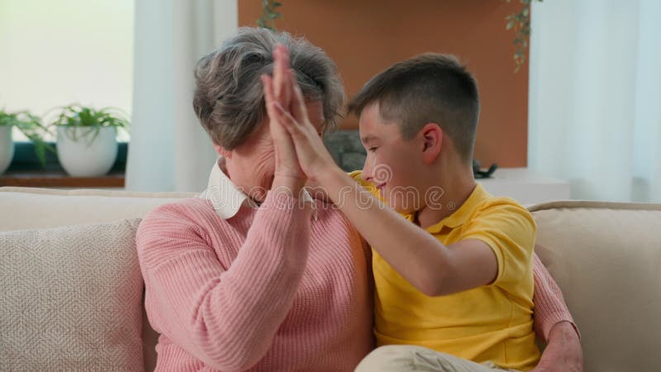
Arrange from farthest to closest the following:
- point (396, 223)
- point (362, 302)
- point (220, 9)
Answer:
point (220, 9), point (362, 302), point (396, 223)

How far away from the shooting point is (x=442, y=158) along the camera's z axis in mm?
1456

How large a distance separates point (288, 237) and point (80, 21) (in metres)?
2.82

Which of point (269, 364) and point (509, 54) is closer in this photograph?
point (269, 364)

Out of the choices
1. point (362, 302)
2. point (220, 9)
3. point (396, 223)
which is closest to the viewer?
point (396, 223)

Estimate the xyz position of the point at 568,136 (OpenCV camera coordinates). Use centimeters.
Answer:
(125, -26, 357)

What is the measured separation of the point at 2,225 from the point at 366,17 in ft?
7.51

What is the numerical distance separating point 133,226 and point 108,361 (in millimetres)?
308

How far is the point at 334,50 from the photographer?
137 inches

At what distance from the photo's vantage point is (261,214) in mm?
1178

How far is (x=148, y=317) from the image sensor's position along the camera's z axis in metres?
1.41

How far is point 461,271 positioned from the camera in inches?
46.2

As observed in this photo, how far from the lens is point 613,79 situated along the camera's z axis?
3.43m

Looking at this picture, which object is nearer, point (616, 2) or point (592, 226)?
point (592, 226)

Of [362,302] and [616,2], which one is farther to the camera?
[616,2]

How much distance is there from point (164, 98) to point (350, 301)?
6.98 ft

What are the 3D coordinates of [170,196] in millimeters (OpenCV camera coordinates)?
(-418, 27, 1780)

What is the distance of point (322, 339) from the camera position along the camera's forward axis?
1335 millimetres

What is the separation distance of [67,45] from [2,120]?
1.72 ft

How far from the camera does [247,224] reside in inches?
55.8

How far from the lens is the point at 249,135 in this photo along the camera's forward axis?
1.40 metres

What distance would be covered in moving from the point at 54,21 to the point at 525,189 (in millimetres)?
2505

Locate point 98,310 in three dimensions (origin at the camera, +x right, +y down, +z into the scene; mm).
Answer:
(-486, 261, 1429)
